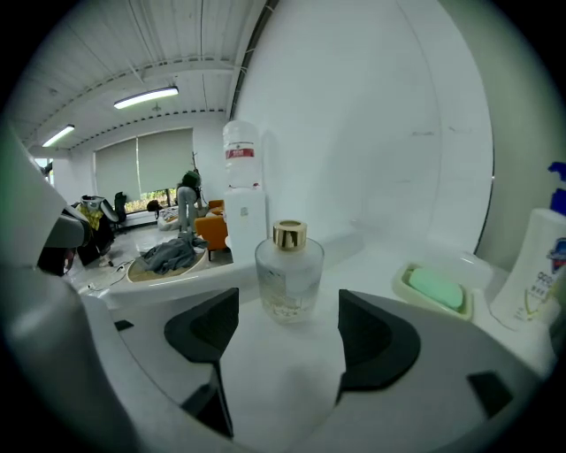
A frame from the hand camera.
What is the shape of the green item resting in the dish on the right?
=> A rounded oval bar
Is the white sink counter at (371, 265) in front of the surface at (205, 159), as seen from the camera?
=> yes
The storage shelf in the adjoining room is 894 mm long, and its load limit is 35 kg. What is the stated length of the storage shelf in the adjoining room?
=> 894 mm
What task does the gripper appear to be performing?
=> The gripper appears to be reaching for the clear glass bottle with the gold cap.
If I'm looking through this camera, how far away is the surface at (160, 216)? (in meters) Tell me briefly.
=> About 2.61 metres from the camera.
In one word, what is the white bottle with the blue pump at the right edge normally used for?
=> Washing
